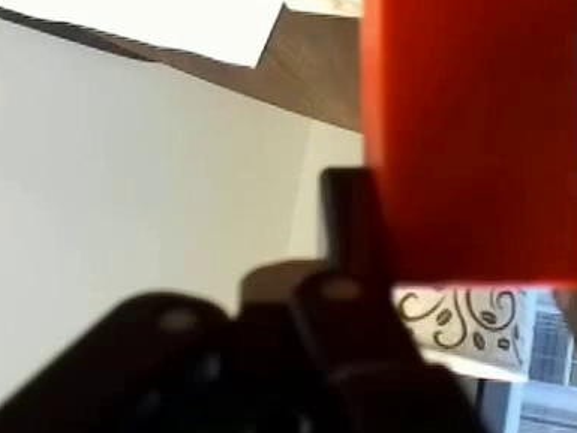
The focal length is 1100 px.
The spot at pixel <110, 144> sits one hundred seventy-eight centimetres from the camera.
In camera coordinates, the spot at pixel <156, 267> has a depth of one hundred eighty-three centimetres.
The estimated distance from the spot at pixel <156, 267> to the spot at pixel <2, 333> is twenty-seven centimetres.
From the viewpoint of this photo, the spot at pixel <24, 110> is one hundred seventy-two centimetres away.
The distance between the lens and the spot at pixel <2, 333> is one hundred seventy-two centimetres.
In this image, the depth of the spot at pixel <5, 30> is roughly one hundred sixty-eight centimetres.
From the spot at pixel <110, 144> to the spot at pixel <24, 110> it is fifteen centimetres.
